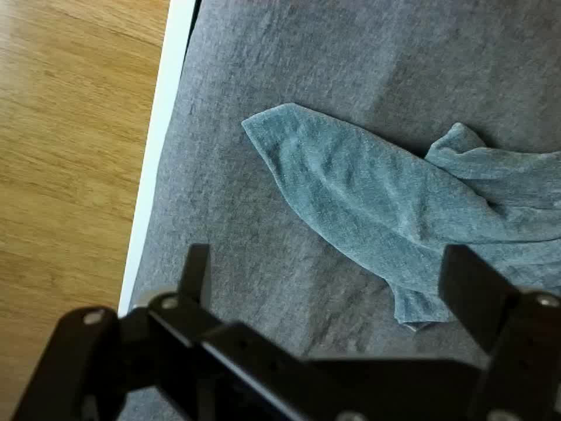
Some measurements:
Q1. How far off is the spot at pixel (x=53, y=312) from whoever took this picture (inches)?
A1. Somewhere near 60 in.

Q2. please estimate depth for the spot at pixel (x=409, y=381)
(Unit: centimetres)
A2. It's about 9 cm away.

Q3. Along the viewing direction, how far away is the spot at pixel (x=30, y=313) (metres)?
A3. 1.52 m.

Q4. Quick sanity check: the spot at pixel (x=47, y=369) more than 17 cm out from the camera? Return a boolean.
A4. False

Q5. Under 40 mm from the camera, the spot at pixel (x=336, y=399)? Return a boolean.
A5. False

